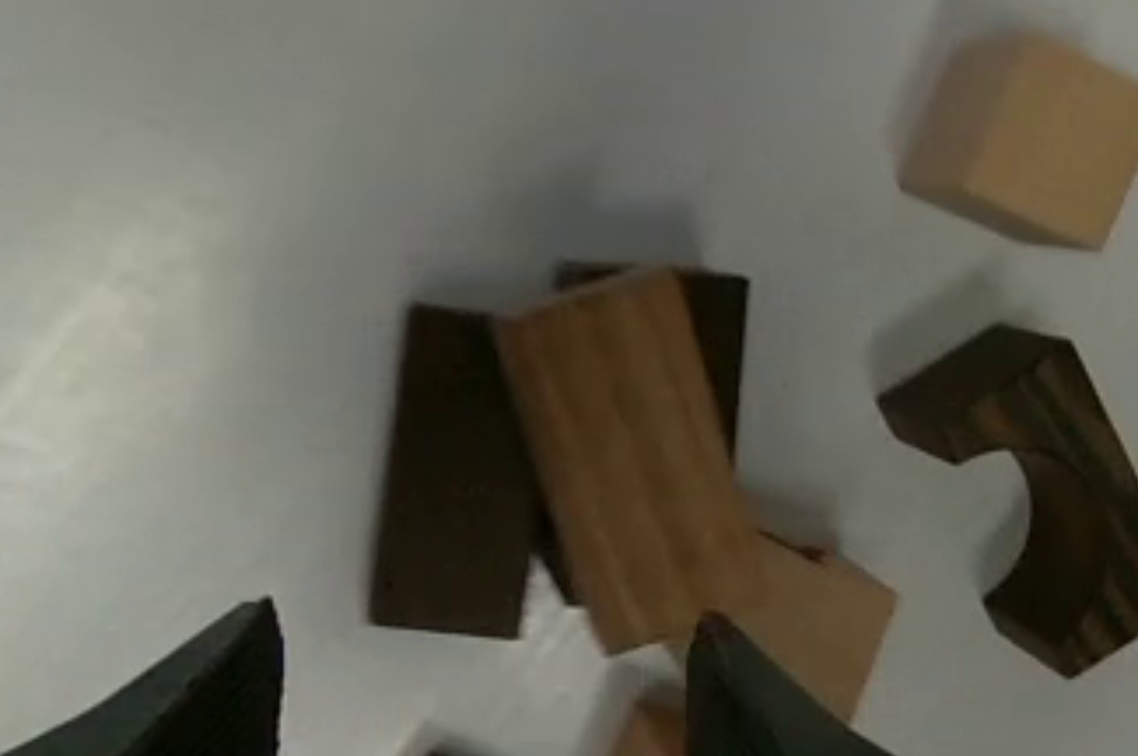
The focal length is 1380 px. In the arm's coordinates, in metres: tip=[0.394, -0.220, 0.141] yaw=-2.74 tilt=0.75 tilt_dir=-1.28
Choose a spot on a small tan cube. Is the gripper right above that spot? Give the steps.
Small tan cube: pixel (1031, 145)
Spot straight below the gripper: (444, 488)
Error right in the image ~ 0.101 m
Error up in the image ~ 0.062 m
Image right, in the arm's axes = (cos(yaw), sin(yaw)) = (cos(-2.74), sin(-2.74)) = (-0.920, -0.391)
Image up, in the arm's axes = (-sin(yaw), cos(yaw)) = (0.391, -0.920)
Move = error right * image right + error up * image up = 0.101 * (-0.920, -0.391) + 0.062 * (0.391, -0.920) = (-0.069, -0.097) m
New position = tip + move = (0.394, -0.220) + (-0.069, -0.097) = (0.325, -0.317) m
Distance to move = sqrt((-0.069)**2 + (-0.097)**2) = 0.119 m
Lined up (within 0.02 m)? 0.119 >= 0.02, so no
